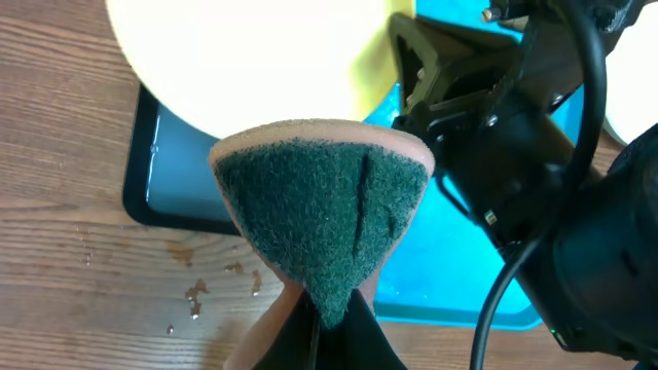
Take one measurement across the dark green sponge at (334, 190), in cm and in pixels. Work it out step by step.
True size ≈ 3.9 cm
Opposite edges: (263, 255), (382, 148)
Size in the image = √((382 − 263)² + (255 − 148)²) = 160 px
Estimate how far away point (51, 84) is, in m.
0.305
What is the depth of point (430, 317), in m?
0.376
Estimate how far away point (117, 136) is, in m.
0.317
